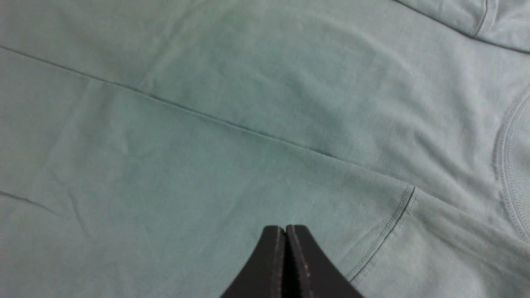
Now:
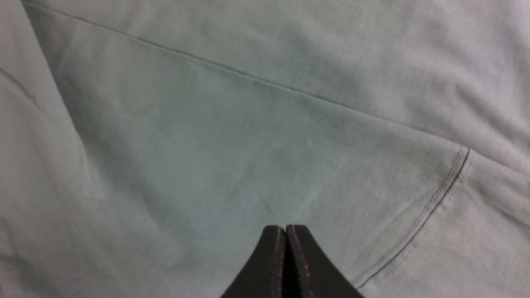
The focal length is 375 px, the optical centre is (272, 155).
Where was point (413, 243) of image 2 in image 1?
[371, 262]
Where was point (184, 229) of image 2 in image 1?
[182, 252]
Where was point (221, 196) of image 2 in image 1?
[215, 225]
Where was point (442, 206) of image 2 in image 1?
[394, 233]
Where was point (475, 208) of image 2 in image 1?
[420, 234]
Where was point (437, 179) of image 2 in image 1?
[390, 211]
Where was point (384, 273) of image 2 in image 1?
hidden
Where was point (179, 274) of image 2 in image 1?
[178, 291]
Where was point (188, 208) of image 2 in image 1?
[187, 235]
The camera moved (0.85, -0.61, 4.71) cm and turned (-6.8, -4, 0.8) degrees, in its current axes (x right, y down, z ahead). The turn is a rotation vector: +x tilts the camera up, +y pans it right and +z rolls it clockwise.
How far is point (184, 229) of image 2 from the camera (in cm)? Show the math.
Same point in image 1: (182, 252)
Lens distortion: small
Corrected for the turn = (182, 252) rotated by (6.8, 4, -0.8) degrees = (212, 206)
Disparity in x = 212 - 184 = 28 px
Pixels from centre = 212 - 272 = -60 px
Depth = (focal length * move right - pixels from centre * move ahead) / disparity = (375 * 0.85 - (-60) * 4.71) / 28 = (318.75 - (-282.6)) / 28 = 601.35 / 28 = 21.5 cm
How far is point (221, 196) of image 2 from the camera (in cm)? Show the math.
Same point in image 1: (215, 225)
Lens distortion: small
Corrected for the turn = (215, 225) rotated by (6.8, 4, -0.8) degrees = (243, 180)
Disparity in x = 243 - 221 = 22 px
Pixels from centre = 243 - 272 = -29 px
Depth = (focal length * move right - pixels from centre * move ahead) / disparity = (375 * 0.85 - (-29) * 4.71) / 22 = (318.75 - (-136.59)) / 22 = 455.34 / 22 = 20.7 cm
